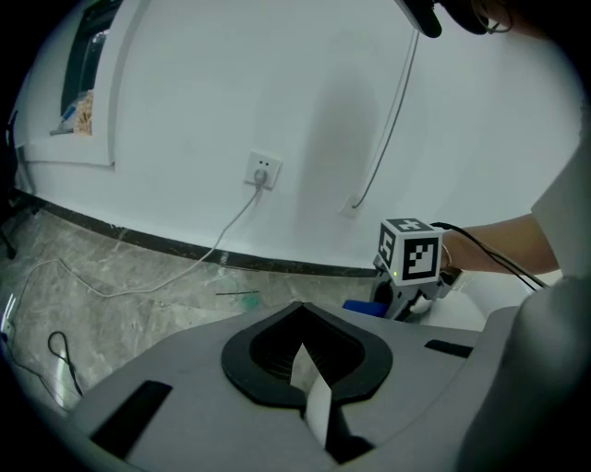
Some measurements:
### Tell me how far it is between the wall socket at <264, 171> and the dark skirting at <185, 245>.
[A] 20 centimeters
[B] 40 centimeters
[C] 82 centimeters
B

### How far is the dark skirting at <185, 245> from me, looking through this camera?
[A] 44 centimeters
[B] 62 centimeters
A

### Checking: how far is pixel <282, 247> from pixel <254, 120>?
[A] 81 centimeters
[B] 45 centimeters
[C] 146 centimeters
B

